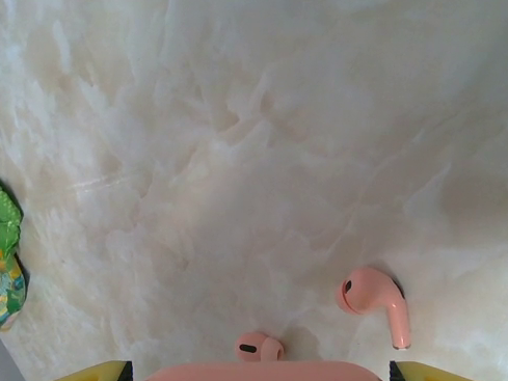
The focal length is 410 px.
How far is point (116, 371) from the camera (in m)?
0.085
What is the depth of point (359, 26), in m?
0.119
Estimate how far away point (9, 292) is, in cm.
37.9
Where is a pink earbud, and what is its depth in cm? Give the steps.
Pixel: (369, 289)
Edges: (346, 279), (409, 324)
Apparent size = sqrt((409 - 346)^2 + (324 - 279)^2) = 77 px
Actual size: about 2.6 cm
Depth = focal length * actual size / apparent size = 410 * 2.6 / 77 = 13.8 cm
